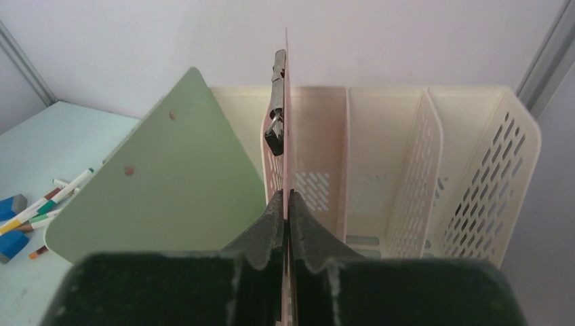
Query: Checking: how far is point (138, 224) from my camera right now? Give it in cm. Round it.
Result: 22 cm, roughly.
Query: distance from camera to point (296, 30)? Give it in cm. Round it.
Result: Approximately 47 cm.
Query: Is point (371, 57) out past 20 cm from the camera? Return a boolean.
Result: true
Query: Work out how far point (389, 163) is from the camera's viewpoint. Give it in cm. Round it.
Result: About 38 cm from the camera.
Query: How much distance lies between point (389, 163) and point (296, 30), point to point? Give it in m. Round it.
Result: About 0.26 m.
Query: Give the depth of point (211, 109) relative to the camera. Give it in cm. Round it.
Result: About 33 cm from the camera.
